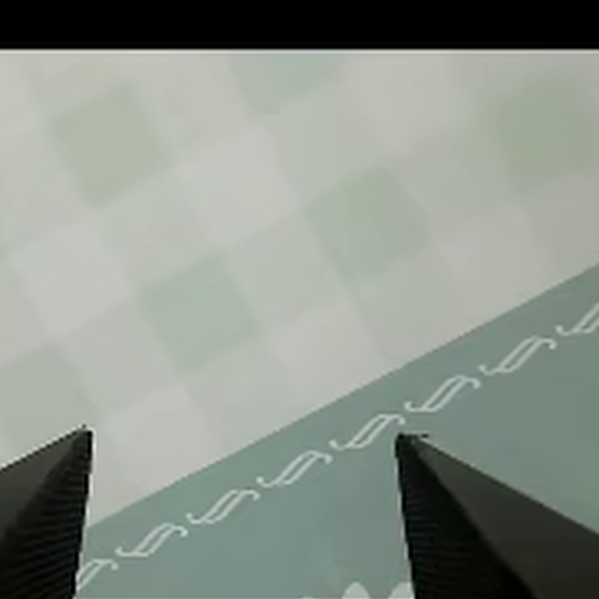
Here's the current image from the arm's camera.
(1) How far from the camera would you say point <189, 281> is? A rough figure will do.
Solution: 13 in
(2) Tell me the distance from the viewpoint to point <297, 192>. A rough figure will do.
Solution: 13 in
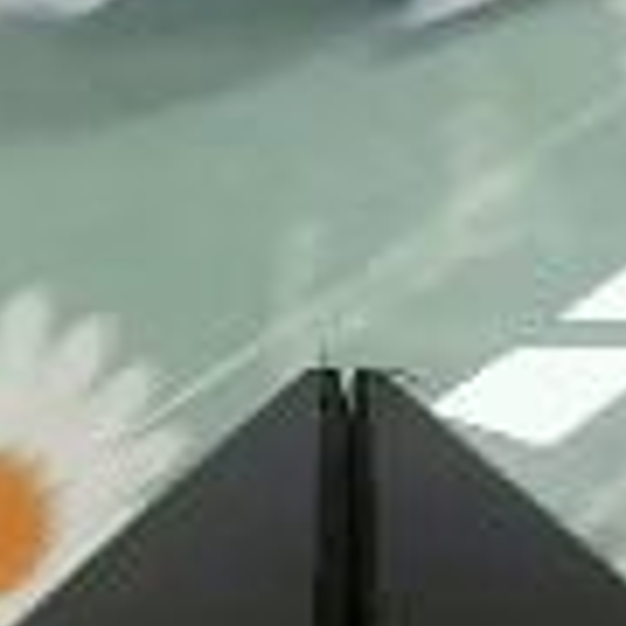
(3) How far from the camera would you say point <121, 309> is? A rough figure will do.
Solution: 17 in
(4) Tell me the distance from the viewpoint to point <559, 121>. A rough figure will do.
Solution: 20 in
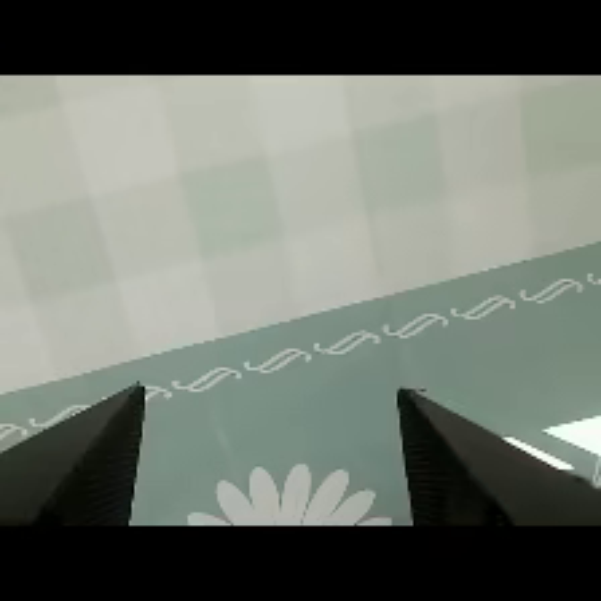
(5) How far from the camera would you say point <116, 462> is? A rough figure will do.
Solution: 4 in
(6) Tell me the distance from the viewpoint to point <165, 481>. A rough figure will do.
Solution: 13 in
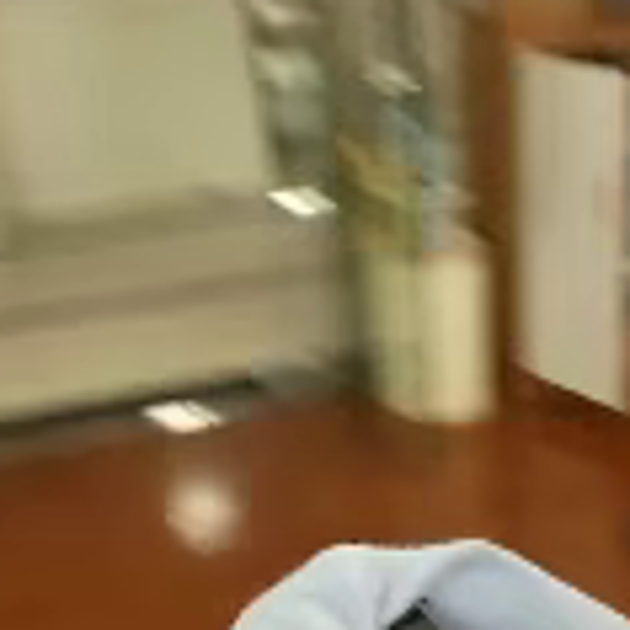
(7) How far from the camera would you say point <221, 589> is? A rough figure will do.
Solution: 78 in
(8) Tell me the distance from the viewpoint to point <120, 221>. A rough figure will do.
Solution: 89 in
